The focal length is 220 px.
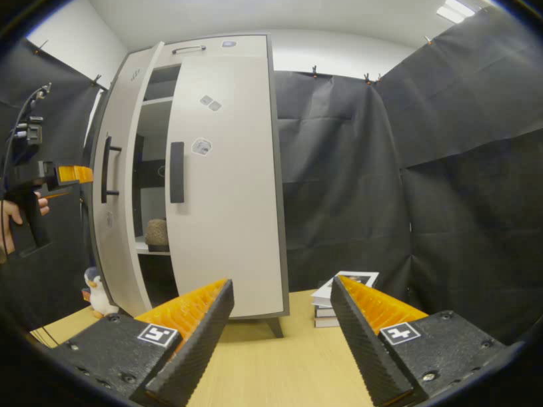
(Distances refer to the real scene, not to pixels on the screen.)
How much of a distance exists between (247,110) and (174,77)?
1.194 feet

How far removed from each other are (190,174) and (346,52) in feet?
5.471

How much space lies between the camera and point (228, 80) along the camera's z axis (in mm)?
468

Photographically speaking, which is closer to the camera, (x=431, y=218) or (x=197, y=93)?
(x=197, y=93)

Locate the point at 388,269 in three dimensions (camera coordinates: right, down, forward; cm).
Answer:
(68.5, 45.0, 106.5)

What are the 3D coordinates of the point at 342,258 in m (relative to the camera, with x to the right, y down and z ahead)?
(0.386, 0.341, 1.084)

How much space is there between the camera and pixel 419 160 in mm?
883

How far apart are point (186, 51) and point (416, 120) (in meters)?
1.099

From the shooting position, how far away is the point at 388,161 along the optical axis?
104.4 centimetres

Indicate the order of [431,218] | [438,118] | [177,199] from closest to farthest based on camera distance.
[177,199] → [438,118] → [431,218]

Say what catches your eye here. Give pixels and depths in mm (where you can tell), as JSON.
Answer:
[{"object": "brown-grey shoe", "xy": [157, 233], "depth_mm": 432}, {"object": "toy penguin", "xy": [96, 294]}, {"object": "beige shoe cabinet", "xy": [196, 177], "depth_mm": 447}, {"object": "wooden floor", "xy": [276, 376]}]

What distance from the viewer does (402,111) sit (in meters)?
0.914

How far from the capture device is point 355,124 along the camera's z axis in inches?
42.61

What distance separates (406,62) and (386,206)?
0.979 meters

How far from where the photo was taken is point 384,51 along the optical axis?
4.134ft

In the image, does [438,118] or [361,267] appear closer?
[438,118]

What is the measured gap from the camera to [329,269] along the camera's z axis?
42.59 inches

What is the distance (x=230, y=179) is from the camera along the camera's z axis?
467mm
